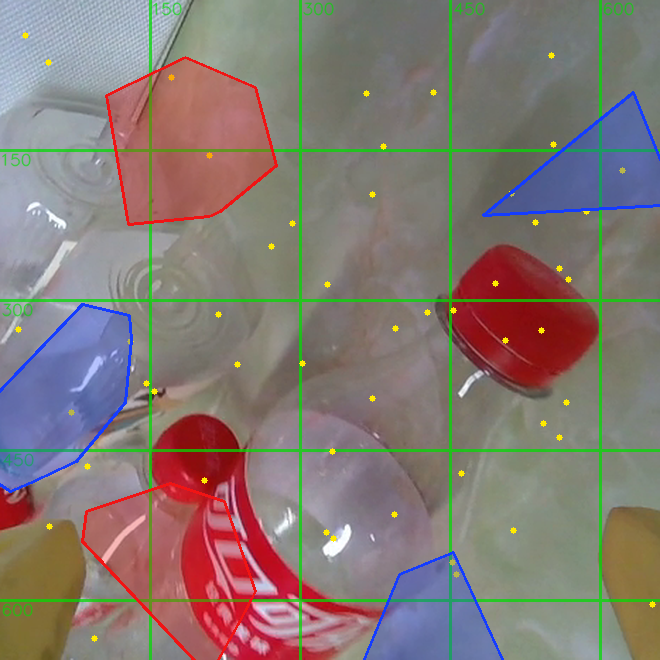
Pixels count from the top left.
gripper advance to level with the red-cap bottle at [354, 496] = 4.1 cm
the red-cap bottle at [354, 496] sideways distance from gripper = 0.4 cm to the right
